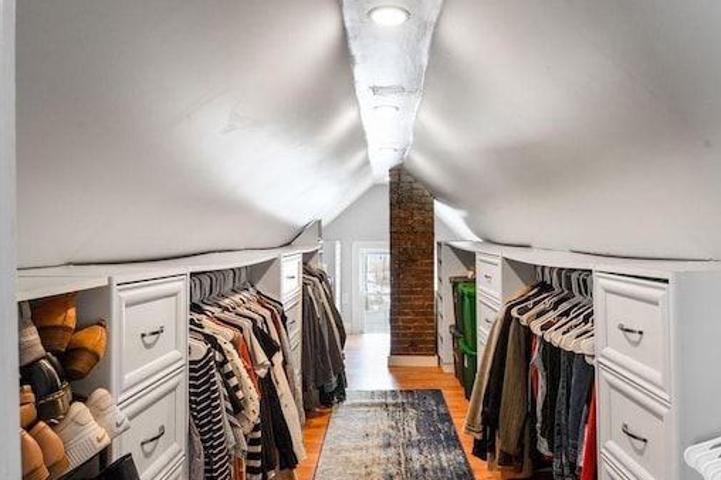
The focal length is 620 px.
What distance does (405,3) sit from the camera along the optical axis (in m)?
2.03

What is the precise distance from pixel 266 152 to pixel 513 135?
112 centimetres

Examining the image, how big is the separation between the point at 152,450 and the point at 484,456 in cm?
208

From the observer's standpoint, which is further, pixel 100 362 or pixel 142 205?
pixel 142 205

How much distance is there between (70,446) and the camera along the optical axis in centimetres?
124

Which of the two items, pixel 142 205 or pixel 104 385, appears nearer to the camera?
pixel 104 385

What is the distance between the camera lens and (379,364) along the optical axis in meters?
6.64

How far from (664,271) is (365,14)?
4.28 ft

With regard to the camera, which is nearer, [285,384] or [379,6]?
[379,6]

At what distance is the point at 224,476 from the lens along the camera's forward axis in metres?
2.20

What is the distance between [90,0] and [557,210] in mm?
2500

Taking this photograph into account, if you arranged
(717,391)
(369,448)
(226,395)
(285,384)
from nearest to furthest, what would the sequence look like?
(717,391) → (226,395) → (285,384) → (369,448)

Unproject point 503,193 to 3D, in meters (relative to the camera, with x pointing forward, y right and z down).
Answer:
(3.81, 0.89, -0.29)

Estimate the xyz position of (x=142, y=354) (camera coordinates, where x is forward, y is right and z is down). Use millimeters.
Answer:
(1687, -586, 307)

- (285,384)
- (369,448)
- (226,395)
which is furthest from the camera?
(369,448)

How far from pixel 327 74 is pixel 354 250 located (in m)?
6.08

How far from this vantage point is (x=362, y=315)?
28.5ft

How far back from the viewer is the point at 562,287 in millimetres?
3039

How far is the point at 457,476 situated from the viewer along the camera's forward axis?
3523 mm

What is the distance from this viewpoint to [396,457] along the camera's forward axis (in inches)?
151

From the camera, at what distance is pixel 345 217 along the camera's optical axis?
8579 mm

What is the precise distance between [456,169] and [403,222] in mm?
2165

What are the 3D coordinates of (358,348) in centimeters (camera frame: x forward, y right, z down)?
(758, -2, 133)
